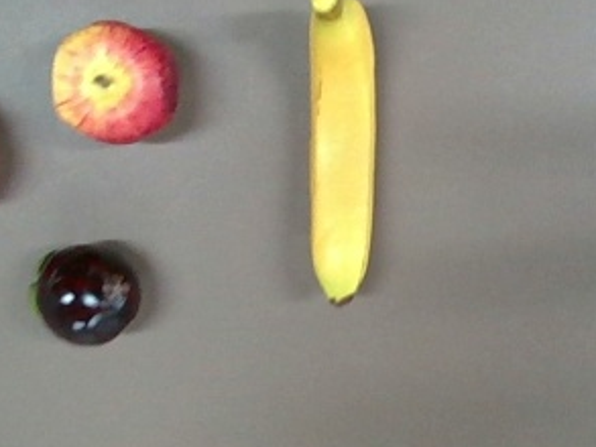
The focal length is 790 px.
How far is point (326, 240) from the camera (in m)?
0.48
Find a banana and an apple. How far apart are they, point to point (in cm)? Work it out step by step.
Banana: pixel (342, 147), depth ≈ 46.5 cm
Apple: pixel (114, 80), depth ≈ 43.0 cm
Gap in the image plane ≈ 12.6 cm
Depth gap = 46.5 - 43.0 = 3.5 cm
Distance = √(gap in the image plane² + depth gap²) = √(12.6² + 3.5²) = 13.1 cm
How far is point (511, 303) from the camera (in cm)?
54.3
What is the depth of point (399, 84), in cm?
51.2
